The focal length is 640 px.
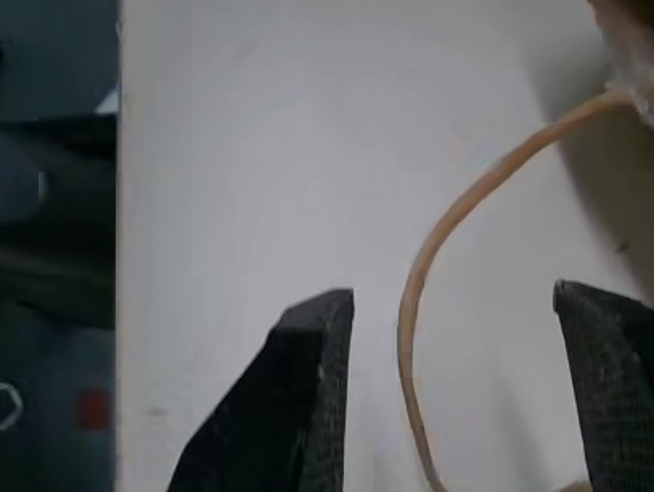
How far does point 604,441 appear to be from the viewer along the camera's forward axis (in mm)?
78

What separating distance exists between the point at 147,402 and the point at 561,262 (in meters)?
0.125

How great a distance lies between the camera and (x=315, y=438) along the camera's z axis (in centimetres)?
6.8

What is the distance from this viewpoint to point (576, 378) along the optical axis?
0.091 metres

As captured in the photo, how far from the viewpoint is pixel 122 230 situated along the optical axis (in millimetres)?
198

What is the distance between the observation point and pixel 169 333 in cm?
18.4

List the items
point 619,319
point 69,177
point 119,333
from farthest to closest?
point 69,177 → point 119,333 → point 619,319

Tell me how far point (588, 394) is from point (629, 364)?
0.054 ft

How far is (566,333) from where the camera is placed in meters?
0.096

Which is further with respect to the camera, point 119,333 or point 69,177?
point 69,177

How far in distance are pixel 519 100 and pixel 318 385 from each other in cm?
16.9

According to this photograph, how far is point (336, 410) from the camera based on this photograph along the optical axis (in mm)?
81

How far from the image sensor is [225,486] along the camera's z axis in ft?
0.203

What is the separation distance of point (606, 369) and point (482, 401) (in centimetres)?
9.6

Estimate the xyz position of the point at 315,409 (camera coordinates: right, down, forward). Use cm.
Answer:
(-0.1, 1.8, 6.9)

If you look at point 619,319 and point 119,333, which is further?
point 119,333

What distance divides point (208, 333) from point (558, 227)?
0.361ft

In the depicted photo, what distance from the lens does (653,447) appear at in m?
0.063

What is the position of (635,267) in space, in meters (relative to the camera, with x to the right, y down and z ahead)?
(0.094, 0.007, 0.185)

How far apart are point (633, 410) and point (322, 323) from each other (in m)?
0.039

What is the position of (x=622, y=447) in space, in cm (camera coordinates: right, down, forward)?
(3.5, 2.4, 7.1)

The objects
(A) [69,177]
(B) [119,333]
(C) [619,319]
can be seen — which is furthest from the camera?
(A) [69,177]

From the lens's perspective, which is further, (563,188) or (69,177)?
(69,177)
